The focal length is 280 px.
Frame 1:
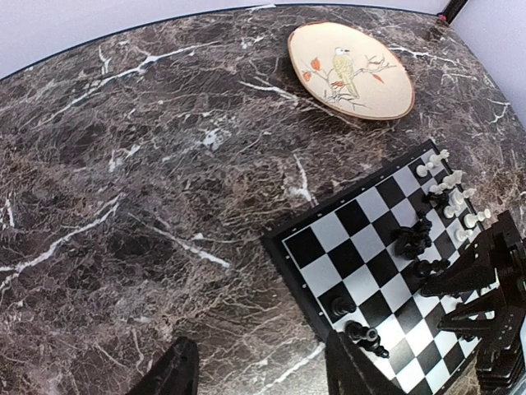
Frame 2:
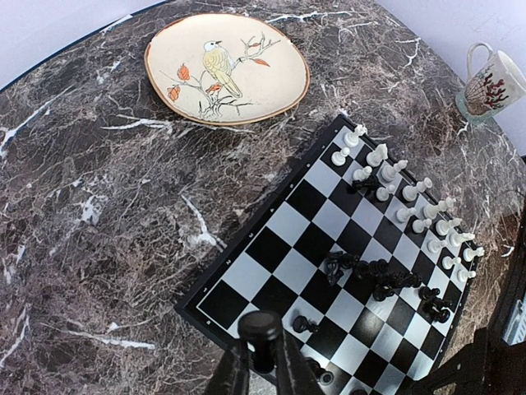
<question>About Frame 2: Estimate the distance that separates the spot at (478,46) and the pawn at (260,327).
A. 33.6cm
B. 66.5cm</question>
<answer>B</answer>
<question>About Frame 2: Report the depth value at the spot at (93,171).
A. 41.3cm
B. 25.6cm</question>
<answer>B</answer>
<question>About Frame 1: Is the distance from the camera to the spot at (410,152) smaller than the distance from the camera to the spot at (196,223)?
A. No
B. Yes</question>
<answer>A</answer>
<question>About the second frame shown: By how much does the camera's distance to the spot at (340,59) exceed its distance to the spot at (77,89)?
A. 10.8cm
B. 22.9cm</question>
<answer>A</answer>
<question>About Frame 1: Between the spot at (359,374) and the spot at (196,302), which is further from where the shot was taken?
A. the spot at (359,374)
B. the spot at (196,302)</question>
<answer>B</answer>
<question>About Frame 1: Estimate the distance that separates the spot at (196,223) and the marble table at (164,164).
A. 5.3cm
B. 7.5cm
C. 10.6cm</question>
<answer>B</answer>
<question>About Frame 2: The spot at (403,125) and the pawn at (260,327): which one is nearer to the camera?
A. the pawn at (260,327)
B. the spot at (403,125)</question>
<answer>A</answer>
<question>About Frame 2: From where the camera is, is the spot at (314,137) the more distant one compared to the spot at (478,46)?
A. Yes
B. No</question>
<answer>B</answer>
